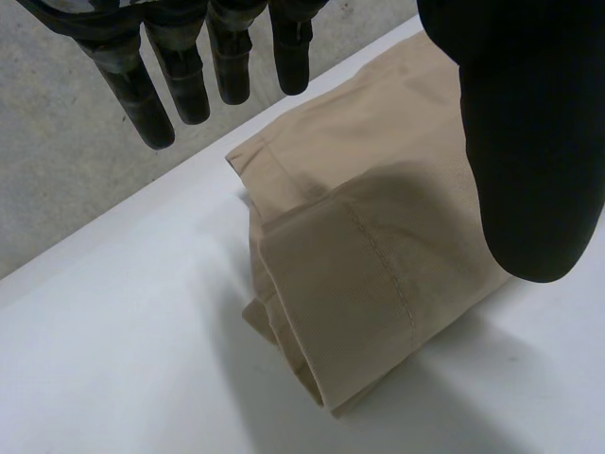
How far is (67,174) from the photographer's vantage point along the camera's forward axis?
54.4 centimetres

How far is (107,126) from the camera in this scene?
0.548 m

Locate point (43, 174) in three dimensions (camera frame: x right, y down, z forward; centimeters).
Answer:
(-37.6, -8.0, 53.1)

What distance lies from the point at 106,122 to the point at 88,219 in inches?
6.00

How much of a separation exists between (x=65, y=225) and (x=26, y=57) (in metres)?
0.234

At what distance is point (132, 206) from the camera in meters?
0.531

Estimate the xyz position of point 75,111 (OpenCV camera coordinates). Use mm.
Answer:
(-325, -170, 524)

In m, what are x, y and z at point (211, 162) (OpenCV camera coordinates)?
(-0.133, -0.098, 0.537)

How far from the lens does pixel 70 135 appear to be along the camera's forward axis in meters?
0.530

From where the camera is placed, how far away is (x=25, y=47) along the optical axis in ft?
1.574

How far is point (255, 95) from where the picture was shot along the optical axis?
2.062 feet

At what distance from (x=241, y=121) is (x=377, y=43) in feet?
0.927

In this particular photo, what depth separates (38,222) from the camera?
547mm

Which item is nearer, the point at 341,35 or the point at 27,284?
the point at 27,284

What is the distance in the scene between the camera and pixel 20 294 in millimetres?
454

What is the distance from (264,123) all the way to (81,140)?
0.881 feet

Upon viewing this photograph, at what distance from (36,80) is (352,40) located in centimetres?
50.4

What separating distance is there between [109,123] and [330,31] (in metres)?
0.401

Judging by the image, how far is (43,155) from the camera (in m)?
0.525
